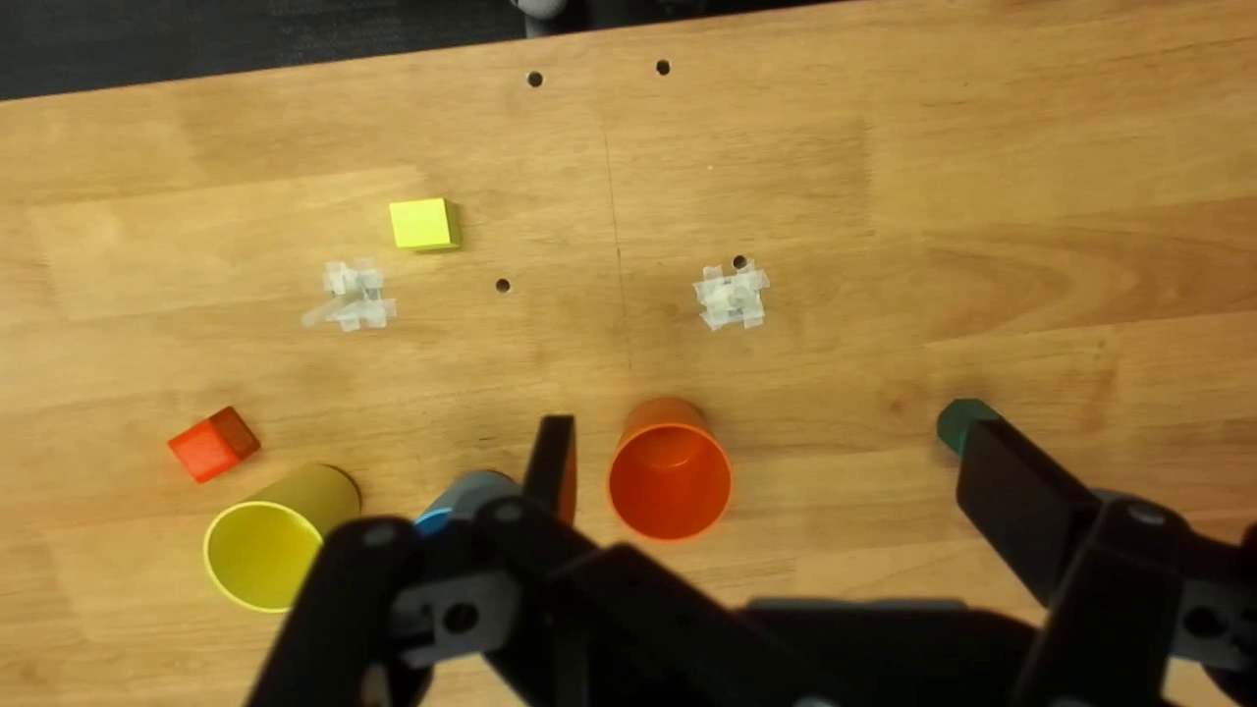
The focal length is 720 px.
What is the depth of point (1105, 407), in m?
0.50
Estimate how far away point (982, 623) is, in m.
0.09
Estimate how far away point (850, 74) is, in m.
0.45
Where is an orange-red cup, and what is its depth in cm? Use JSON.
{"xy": [671, 492], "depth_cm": 49.4}
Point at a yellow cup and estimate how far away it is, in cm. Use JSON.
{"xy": [262, 554], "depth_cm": 49.3}
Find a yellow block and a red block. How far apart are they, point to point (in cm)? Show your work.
Yellow block: at (420, 223), depth ~ 45.1 cm
Red block: at (207, 449), depth ~ 49.0 cm
Difference in the image plane ~ 21.4 cm
Depth difference = 49.0 - 45.1 = 3.9 cm
Straight-line distance = sqrt(difference in the image plane**2 + depth difference**2) = sqrt(21.4**2 + 3.9**2) = 21.8 cm
